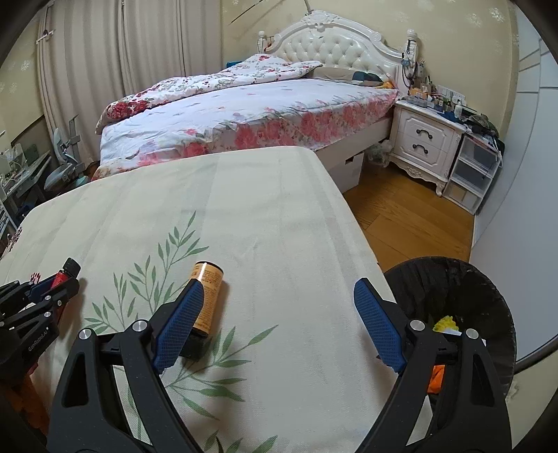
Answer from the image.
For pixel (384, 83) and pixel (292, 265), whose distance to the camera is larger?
pixel (384, 83)
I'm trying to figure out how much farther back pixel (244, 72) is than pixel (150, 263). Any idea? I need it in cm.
147.8
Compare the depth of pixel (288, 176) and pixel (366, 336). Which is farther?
pixel (288, 176)
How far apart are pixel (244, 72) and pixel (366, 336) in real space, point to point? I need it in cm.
219.5
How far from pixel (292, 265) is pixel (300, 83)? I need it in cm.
135.7
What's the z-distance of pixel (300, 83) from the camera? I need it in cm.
114.8
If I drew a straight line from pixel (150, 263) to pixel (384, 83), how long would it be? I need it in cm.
187.6
